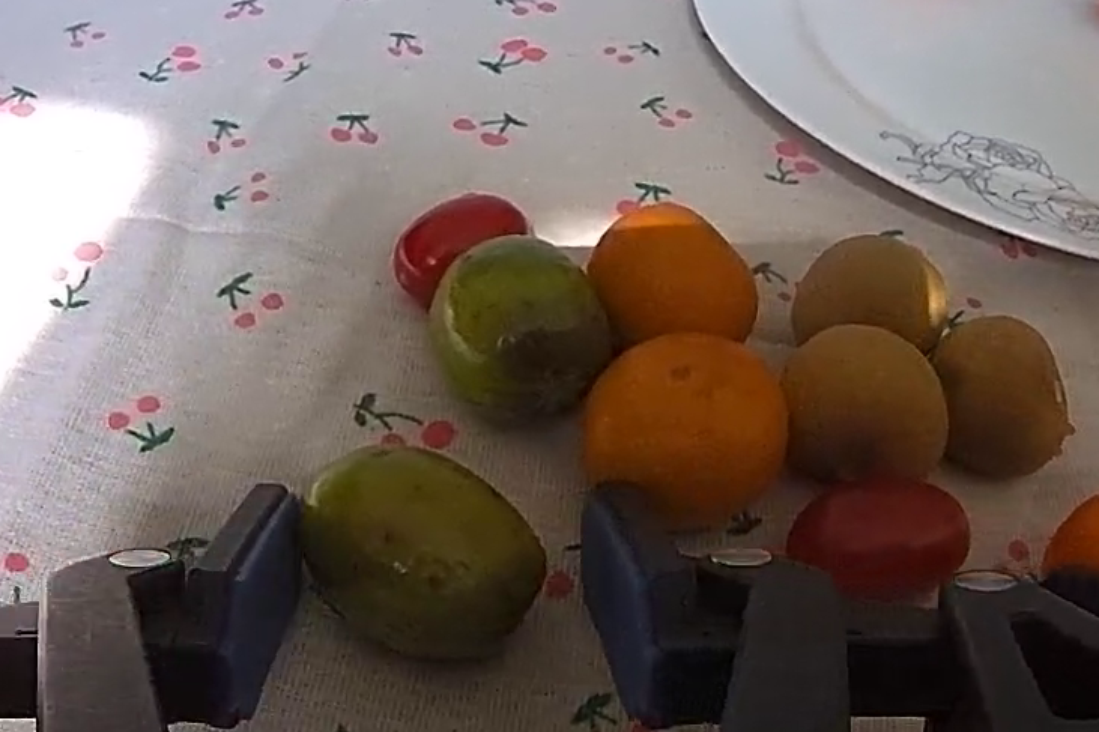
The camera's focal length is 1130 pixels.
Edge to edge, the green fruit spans 3.5 centimeters.
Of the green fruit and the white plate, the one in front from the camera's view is the green fruit.
